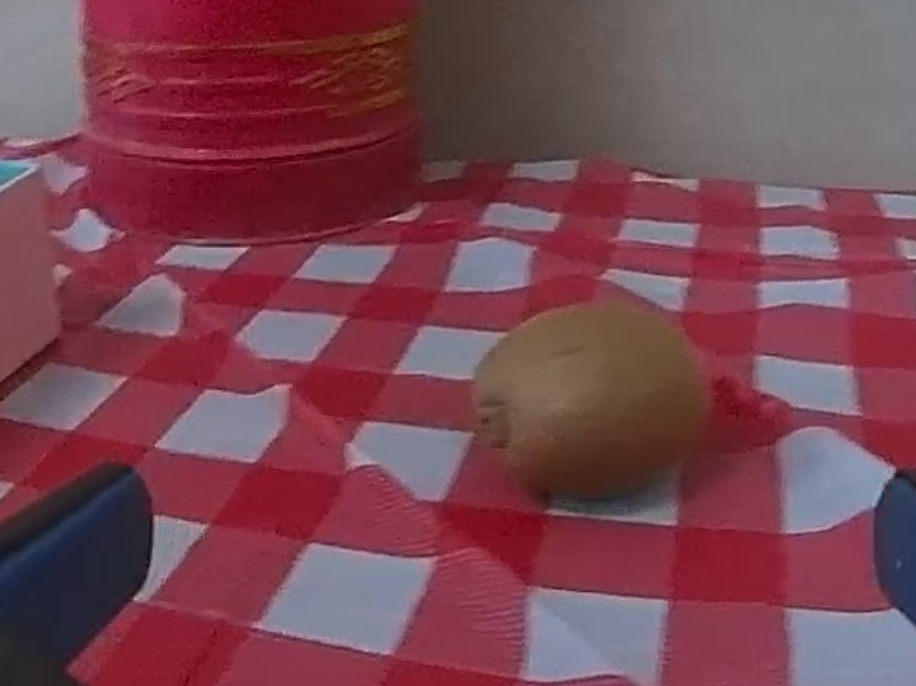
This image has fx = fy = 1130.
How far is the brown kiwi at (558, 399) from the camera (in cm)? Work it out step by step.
Physical size ≈ 5.5 cm
Edges: (475, 399), (708, 399)
Size in the image = 708 - 475 = 233 px
Distance = focal length · physical size / size in the image = 1130 · 5.5 / 233 = 26.7 cm
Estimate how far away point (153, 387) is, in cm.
31.6
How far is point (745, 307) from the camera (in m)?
0.37
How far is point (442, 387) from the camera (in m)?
0.32
